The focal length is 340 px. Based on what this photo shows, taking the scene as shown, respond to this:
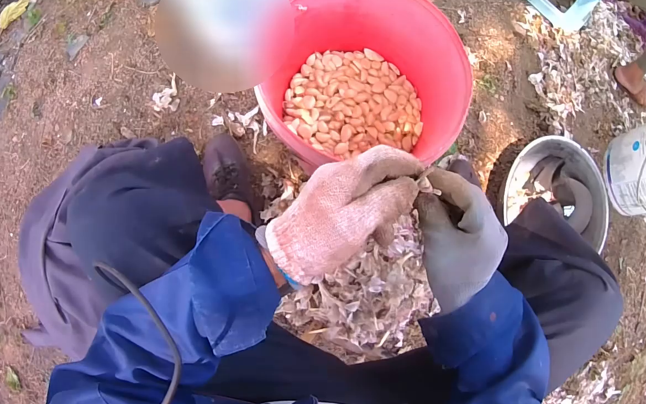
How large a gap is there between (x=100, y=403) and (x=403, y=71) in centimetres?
69.6

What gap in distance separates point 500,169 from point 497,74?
0.26m

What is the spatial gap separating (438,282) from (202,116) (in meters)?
0.67

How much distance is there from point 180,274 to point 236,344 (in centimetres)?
8.6

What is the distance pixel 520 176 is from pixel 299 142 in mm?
627

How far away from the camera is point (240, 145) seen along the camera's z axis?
0.75 metres

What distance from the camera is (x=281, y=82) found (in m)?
0.64

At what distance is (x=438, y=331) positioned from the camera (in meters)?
0.33

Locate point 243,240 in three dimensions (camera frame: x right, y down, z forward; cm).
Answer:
(-7.0, 3.4, 29.4)

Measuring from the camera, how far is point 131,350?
247mm

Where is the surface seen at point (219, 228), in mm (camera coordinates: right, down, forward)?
(-95, 24, 302)

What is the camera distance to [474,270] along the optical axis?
28.2 cm

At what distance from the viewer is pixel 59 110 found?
0.72 metres

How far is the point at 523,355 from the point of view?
0.957 feet

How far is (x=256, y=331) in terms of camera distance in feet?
1.01

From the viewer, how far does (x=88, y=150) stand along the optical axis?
2.247 feet

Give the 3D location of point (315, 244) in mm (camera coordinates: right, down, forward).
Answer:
(-6, 33, 266)

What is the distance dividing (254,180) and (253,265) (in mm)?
506
